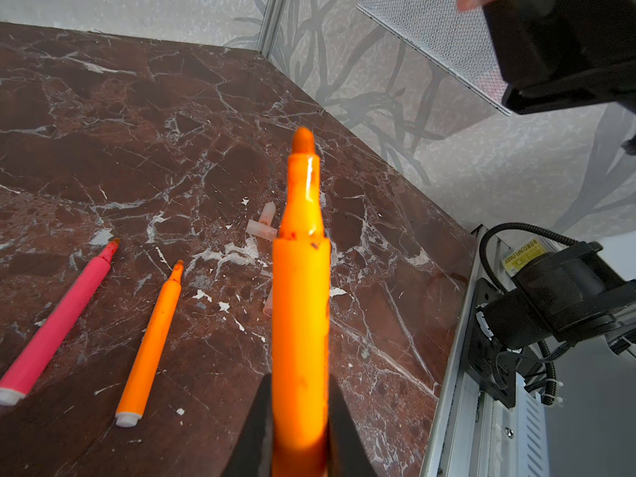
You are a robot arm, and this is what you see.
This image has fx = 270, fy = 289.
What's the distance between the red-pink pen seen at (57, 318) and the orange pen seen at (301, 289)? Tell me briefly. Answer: Roughly 20.9 centimetres.
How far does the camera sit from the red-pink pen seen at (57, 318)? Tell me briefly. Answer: Roughly 17.2 centimetres from the viewpoint.
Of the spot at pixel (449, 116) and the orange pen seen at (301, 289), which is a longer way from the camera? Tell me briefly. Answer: The spot at pixel (449, 116) is the farther one.
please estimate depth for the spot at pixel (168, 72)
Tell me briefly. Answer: Somewhere near 44.6 centimetres.
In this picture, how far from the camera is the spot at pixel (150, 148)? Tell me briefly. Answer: 32.1 centimetres, roughly.
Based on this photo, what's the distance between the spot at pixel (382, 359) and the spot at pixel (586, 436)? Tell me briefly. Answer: approx 30.6 centimetres
